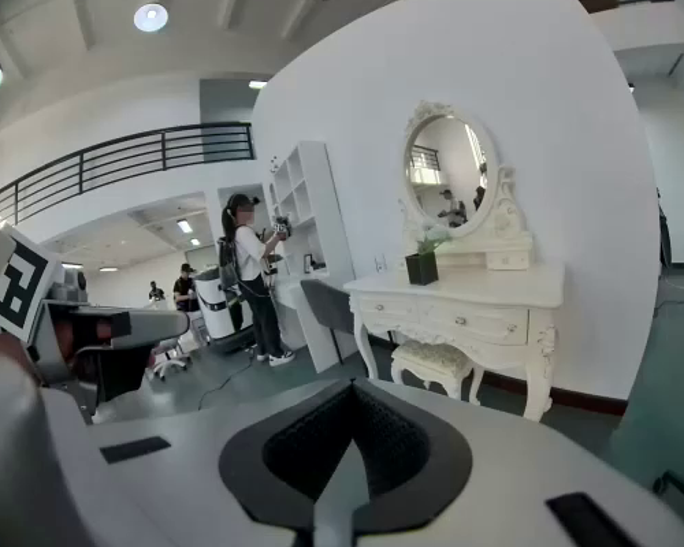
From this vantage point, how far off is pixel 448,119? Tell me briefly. Estimated at 31.8 inches.
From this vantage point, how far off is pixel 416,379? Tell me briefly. Estimated at 49.5 inches.
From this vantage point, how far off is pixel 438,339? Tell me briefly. Estimated at 28.5 inches.
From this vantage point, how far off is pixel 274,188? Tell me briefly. Estimated at 84.7 inches.
